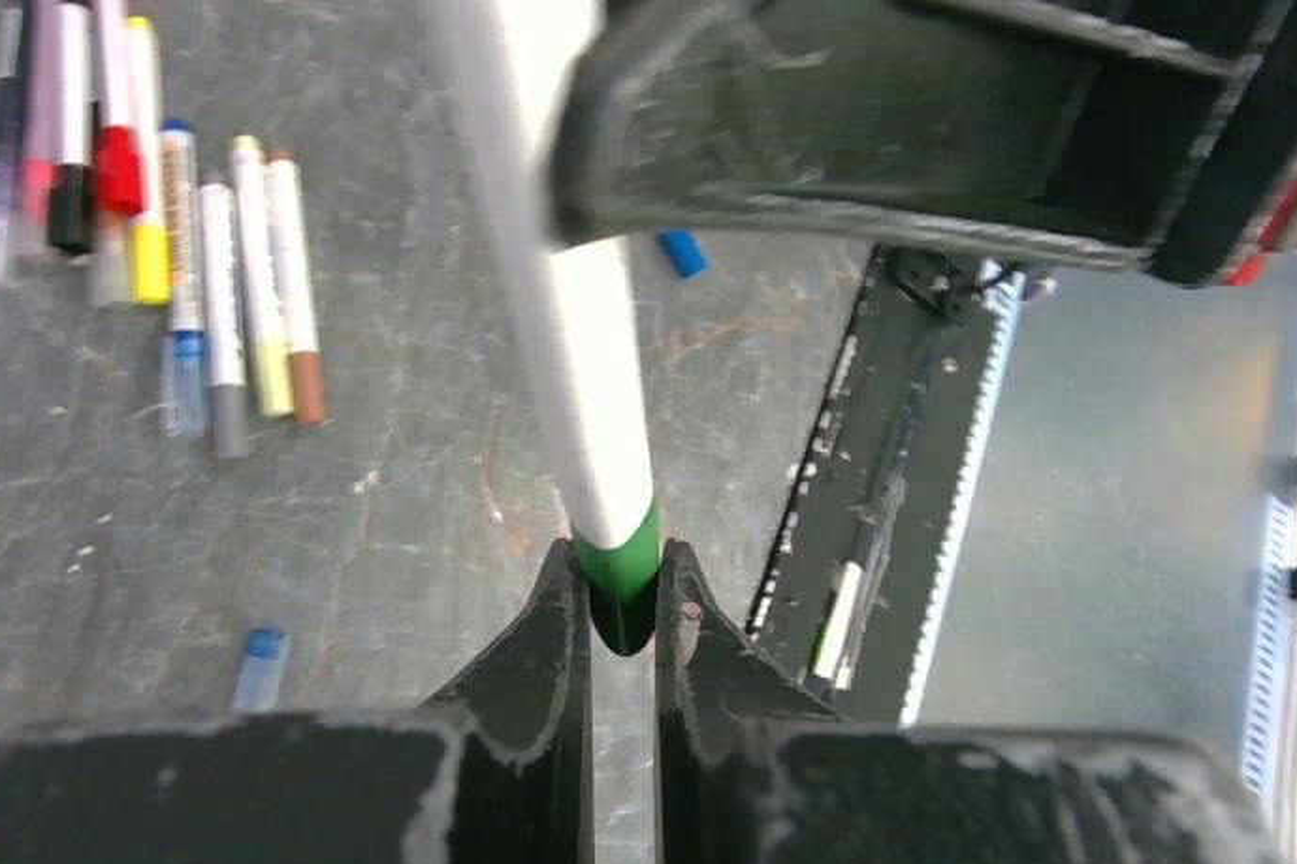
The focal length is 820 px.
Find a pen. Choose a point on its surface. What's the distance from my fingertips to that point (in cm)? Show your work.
Where the fingertips would meet: pixel (626, 556), depth ≈ 14.9 cm
Pen: pixel (283, 189), depth ≈ 35.4 cm
Forward = object depth - fingertip depth = 35.4 - 14.9 = 20.5 cm
Right of the fingertips ≈ -15.3 cm
Down from the fingertips ≈ -13.5 cm
Total distance = √(forward² + right² + down²) = √(20.5² + (-15.3)² + (-13.5)²) = 28.9 cm
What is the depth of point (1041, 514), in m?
0.565
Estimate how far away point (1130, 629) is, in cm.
59.1
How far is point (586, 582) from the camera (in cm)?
11.9
